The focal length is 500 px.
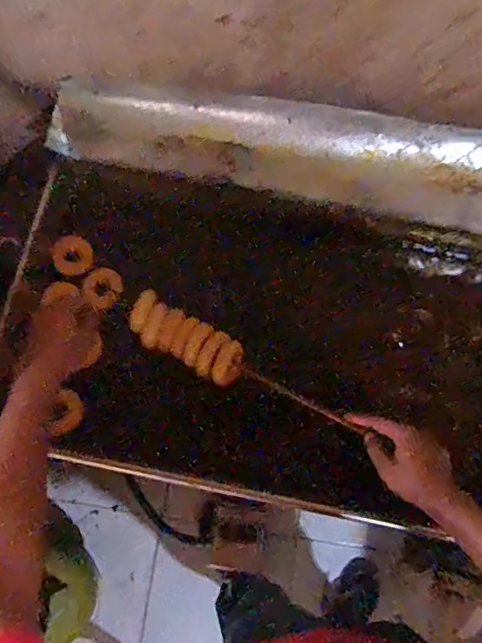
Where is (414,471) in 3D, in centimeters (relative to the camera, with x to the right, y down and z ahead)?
(22.4, 19.5, 65.9)

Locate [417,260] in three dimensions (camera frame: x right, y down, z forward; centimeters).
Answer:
(29.2, -10.1, 85.0)

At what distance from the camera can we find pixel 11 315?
745 millimetres

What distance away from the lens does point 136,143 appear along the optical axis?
834 mm

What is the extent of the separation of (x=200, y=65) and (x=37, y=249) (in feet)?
1.242

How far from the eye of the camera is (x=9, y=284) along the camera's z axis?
0.764 meters

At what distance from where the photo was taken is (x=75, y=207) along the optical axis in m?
0.815

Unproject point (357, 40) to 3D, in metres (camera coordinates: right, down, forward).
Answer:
(0.156, -0.380, 0.692)

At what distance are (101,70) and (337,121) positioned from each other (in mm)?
369

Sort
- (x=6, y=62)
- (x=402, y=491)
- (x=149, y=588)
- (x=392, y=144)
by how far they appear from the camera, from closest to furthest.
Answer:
(x=402, y=491) → (x=6, y=62) → (x=392, y=144) → (x=149, y=588)

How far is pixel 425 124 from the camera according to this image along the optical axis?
0.777 meters

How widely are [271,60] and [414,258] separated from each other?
1.262 feet

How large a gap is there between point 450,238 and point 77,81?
0.642 m

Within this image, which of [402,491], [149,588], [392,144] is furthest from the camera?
[149,588]

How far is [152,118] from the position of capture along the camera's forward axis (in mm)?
815

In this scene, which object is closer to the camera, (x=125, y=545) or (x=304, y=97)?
(x=304, y=97)

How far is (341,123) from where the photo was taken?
0.790m

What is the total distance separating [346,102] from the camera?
77.2 centimetres

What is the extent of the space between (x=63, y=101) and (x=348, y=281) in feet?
1.748

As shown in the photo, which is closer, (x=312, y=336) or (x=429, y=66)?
(x=429, y=66)

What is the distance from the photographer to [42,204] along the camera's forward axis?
0.805 metres

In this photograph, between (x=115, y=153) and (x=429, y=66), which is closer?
(x=429, y=66)

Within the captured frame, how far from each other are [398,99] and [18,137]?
1.903ft
